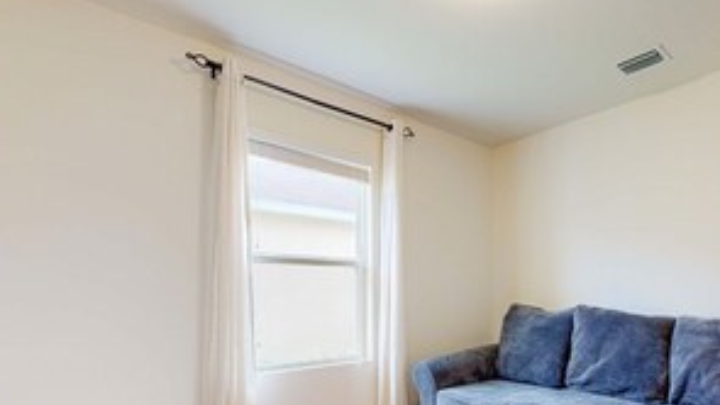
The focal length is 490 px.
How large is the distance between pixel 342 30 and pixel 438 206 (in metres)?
1.50

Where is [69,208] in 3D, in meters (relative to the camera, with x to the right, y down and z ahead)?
(-1.18, 0.08, 2.55)

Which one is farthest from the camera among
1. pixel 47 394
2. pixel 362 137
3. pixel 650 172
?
pixel 362 137

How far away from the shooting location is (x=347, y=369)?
3180 mm

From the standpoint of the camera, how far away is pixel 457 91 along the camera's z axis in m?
3.19

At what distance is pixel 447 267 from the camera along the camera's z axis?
369cm

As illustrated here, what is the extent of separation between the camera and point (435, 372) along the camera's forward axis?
295 cm

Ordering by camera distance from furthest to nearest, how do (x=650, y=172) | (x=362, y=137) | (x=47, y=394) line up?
(x=362, y=137)
(x=650, y=172)
(x=47, y=394)

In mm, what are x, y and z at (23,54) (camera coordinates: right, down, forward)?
(-1297, -552, 2595)

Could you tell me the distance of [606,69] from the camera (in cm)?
270

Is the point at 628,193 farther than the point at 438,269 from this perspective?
No

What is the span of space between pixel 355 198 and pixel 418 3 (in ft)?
4.68

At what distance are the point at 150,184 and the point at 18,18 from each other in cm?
77

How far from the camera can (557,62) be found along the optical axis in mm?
2690

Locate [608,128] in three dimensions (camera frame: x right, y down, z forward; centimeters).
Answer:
(174, -51, 316)

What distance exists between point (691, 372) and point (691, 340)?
0.60 ft

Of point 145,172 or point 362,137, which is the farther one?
point 362,137

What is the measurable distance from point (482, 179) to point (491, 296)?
0.98 meters

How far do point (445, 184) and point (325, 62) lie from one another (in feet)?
4.19

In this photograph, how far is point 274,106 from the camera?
3141 millimetres

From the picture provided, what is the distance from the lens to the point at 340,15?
256cm

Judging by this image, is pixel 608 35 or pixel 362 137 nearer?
pixel 608 35

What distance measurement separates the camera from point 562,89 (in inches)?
117
